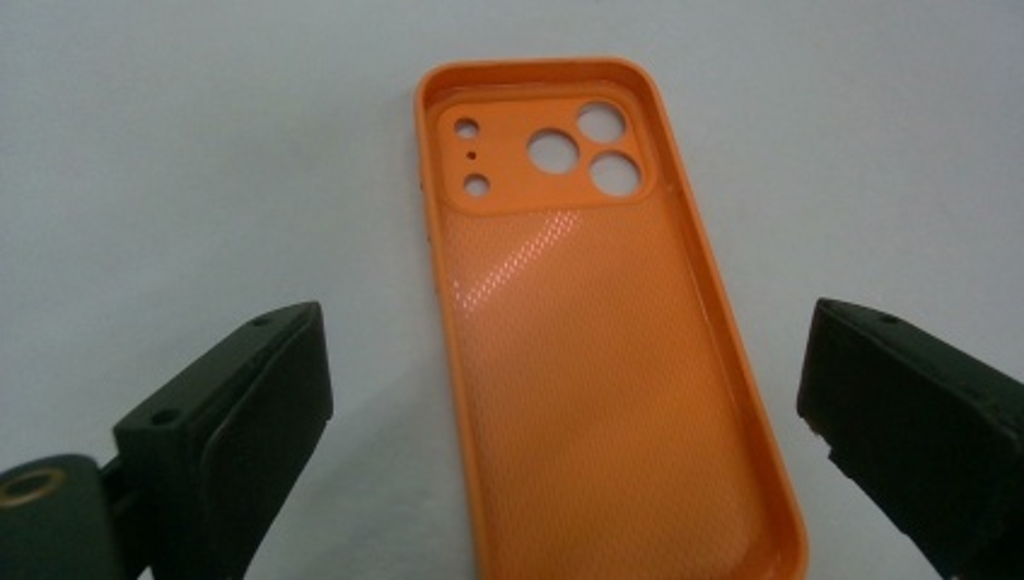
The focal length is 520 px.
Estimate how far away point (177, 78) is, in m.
0.15
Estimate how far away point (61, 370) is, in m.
0.12
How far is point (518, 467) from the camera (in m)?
0.13
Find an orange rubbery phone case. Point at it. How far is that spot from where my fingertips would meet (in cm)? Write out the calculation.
Where the fingertips would meet: pixel (560, 320), depth ≈ 11.2 cm
Orange rubbery phone case: pixel (626, 482), depth ≈ 12.9 cm
Ahead = object depth − fingertip depth = 12.9 − 11.2 = 1.7 cm
Right of the fingertips ≈ 1.8 cm
Down from the fingertips ≈ 4.1 cm
Total distance = √(ahead² + right² + down²) = √(1.7² + 1.8² + 4.1²) = 4.8 cm
